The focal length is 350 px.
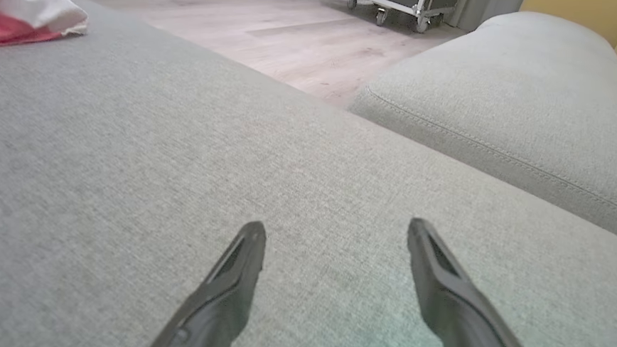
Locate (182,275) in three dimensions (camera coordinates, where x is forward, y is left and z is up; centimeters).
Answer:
(12.6, 4.5, -3.7)

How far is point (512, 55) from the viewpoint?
69.4 cm

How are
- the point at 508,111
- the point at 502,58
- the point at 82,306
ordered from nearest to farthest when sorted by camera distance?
the point at 82,306, the point at 508,111, the point at 502,58

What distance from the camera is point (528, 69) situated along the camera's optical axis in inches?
23.72

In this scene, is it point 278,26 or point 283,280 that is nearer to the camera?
point 283,280

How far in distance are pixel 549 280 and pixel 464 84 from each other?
0.381 m

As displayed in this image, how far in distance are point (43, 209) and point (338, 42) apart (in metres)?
1.946

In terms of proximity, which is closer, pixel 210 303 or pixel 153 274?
pixel 210 303

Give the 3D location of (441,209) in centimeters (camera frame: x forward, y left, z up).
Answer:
(19.3, -7.5, -2.0)

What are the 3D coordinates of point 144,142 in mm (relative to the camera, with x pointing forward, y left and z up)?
(189, 85, 16)

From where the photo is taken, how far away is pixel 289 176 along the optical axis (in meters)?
0.187

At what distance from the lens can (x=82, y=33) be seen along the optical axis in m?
0.311

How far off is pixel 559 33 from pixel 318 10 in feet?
5.257

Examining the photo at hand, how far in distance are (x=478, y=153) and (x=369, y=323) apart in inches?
13.61

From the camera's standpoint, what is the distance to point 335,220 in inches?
6.47

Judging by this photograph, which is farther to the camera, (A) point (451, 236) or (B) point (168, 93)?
(B) point (168, 93)

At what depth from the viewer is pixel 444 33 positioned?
9.011 ft

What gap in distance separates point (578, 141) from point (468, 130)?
0.448ft

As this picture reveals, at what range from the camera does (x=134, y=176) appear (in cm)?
16.5

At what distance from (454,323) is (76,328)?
108mm

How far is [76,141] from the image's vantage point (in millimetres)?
180

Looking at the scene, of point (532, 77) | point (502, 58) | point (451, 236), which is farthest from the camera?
point (502, 58)

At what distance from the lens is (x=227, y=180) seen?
174 millimetres
